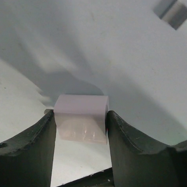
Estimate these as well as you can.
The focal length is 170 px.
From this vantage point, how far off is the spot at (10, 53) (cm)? 13.6
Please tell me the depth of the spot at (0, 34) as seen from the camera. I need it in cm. 12.7
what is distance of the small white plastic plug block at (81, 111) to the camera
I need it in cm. 12.9
